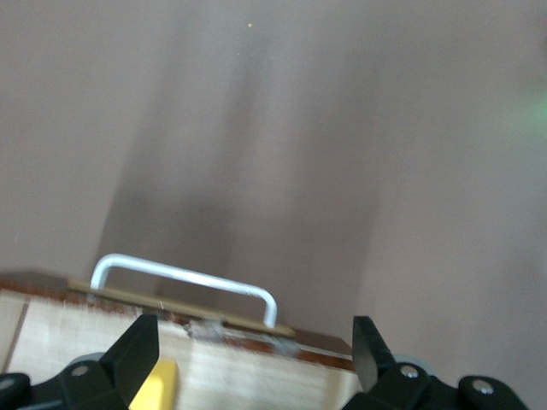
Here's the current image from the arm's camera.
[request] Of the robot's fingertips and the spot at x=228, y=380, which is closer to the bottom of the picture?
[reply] the spot at x=228, y=380
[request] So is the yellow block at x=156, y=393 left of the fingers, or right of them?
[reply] left
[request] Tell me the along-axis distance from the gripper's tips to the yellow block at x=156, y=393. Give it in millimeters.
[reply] 104 mm
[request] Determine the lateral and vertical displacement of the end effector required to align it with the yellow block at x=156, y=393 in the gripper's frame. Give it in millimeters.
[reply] left by 91 mm and down by 103 mm
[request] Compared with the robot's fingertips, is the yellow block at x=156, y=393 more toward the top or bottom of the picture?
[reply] bottom
